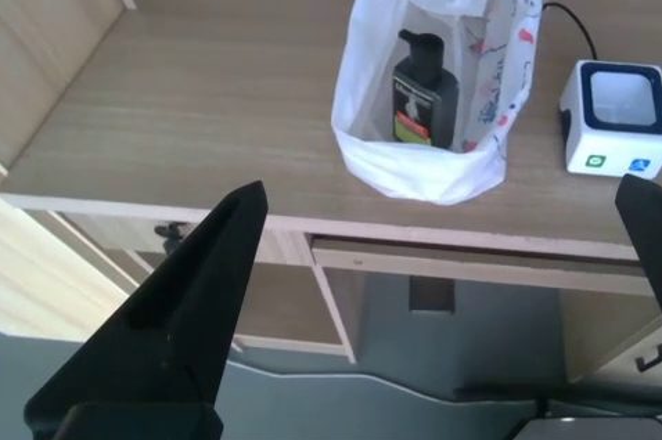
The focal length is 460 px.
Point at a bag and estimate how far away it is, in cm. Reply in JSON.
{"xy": [431, 163], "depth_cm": 38.9}
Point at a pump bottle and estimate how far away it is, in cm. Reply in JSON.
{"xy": [423, 92], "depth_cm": 41.3}
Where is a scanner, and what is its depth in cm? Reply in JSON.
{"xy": [621, 119], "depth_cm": 44.4}
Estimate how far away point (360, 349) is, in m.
1.070
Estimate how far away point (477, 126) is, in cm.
49.7
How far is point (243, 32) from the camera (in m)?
0.608
